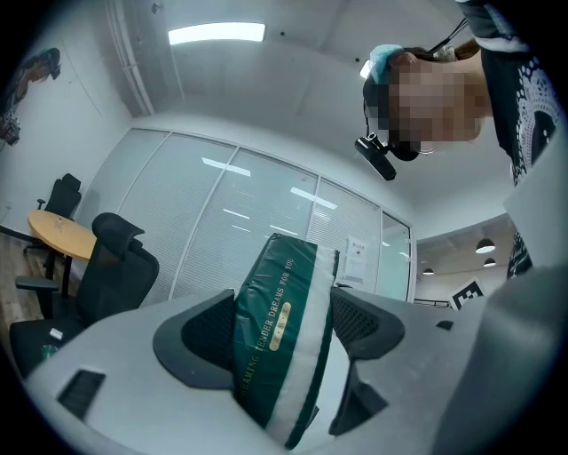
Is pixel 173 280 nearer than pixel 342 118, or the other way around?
pixel 173 280

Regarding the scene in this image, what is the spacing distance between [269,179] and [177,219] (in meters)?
1.048

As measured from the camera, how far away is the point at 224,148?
143.4cm

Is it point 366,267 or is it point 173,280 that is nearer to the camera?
point 173,280

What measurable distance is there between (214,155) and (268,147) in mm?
685

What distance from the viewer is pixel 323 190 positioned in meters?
1.567

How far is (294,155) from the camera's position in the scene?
1624 mm

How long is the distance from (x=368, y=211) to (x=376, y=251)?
0.557m

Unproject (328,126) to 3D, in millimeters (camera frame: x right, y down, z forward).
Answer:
(787, -1684, 1853)

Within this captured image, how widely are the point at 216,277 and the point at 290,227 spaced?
2.774ft

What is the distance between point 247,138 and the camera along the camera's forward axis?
154.7 cm

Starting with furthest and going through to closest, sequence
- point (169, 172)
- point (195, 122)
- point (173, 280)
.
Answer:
point (195, 122) > point (169, 172) > point (173, 280)

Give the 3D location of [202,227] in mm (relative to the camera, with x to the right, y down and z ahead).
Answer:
(-744, -4, 1159)

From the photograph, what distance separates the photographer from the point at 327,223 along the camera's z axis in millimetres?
1460

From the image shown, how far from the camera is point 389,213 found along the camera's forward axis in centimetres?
176.2

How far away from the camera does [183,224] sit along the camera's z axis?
1119mm

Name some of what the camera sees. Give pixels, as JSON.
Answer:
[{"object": "pack", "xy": [276, 347]}]

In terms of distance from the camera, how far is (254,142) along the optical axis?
155.1 cm
